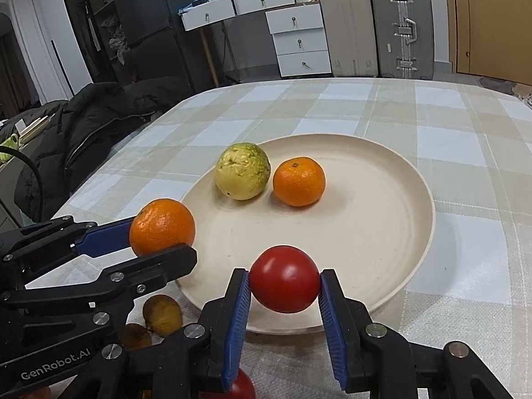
To give the red tomato at pixel (284,280) more sideways clearance from the brown kiwi-like fruit at pixel (163,313), which way should the red tomato at pixel (284,280) be slid in the image, right or left? right
Moving sideways at a steady speed, the cream plate at pixel (369,229) would exit the picture quickest by heading which way, left or right? right
